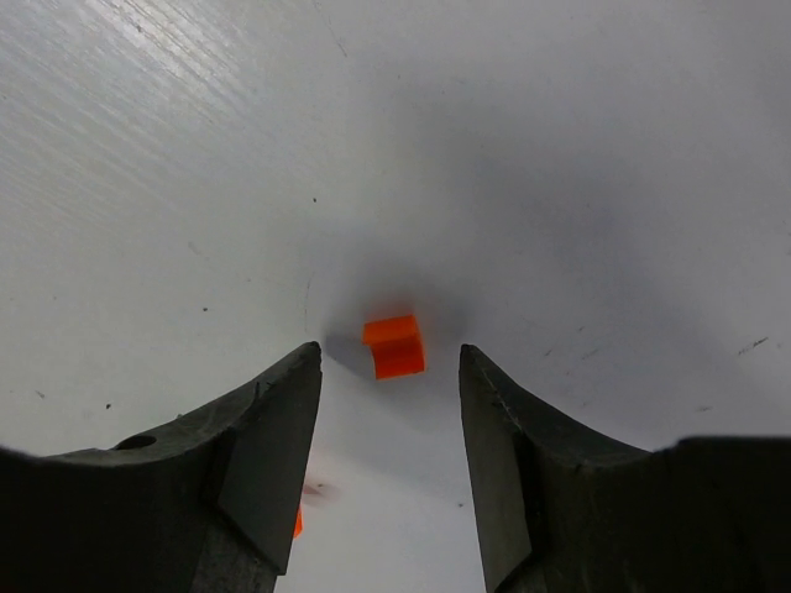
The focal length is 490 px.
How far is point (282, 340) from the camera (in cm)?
15.4
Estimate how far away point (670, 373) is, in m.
0.160
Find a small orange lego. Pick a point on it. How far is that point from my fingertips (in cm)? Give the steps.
Where the fingertips would meet: pixel (388, 354), depth ≈ 14.9 cm
Small orange lego: pixel (393, 339), depth ≈ 14.7 cm
Ahead = object depth - fingertip depth = 14.7 - 14.9 = -0.2 cm
Right of the fingertips ≈ 0.2 cm
Down from the fingertips ≈ -0.5 cm
Straight-line distance = √(ahead² + right² + down²) = √((-0.2)² + 0.2² + (-0.5)²) = 0.6 cm
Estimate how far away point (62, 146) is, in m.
0.122
